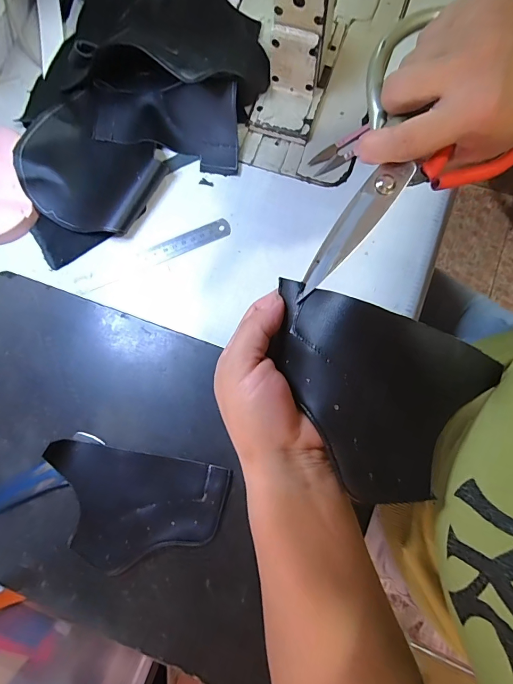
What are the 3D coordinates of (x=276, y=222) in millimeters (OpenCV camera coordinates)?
(21, -123, 393)

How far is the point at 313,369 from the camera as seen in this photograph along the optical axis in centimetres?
21.2

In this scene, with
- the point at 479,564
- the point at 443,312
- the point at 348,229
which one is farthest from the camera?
the point at 443,312

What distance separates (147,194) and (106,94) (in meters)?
0.132

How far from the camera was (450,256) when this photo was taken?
3.744 ft

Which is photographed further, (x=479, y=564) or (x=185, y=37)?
(x=185, y=37)

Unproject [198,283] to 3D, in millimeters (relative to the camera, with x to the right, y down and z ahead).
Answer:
(-58, -59, 384)

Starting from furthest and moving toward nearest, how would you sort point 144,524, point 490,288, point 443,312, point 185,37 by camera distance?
point 490,288 → point 443,312 → point 185,37 → point 144,524

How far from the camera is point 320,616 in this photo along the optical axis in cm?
20.1

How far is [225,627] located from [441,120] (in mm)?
385

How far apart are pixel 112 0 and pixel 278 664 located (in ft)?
2.120

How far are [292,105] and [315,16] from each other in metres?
0.080

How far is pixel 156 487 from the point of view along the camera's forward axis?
32.8cm

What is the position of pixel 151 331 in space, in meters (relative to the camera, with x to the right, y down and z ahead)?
(-0.096, -0.010, 0.354)

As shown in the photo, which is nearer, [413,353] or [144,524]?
[413,353]

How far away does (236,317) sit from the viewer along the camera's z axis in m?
0.377

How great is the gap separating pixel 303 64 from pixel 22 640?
0.574 meters

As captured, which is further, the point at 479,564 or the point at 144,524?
the point at 144,524

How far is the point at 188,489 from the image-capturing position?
328mm

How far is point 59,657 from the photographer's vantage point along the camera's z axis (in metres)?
0.329

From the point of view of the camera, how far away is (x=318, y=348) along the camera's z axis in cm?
21.1

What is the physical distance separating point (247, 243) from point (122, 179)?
148mm

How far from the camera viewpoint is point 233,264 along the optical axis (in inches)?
15.23
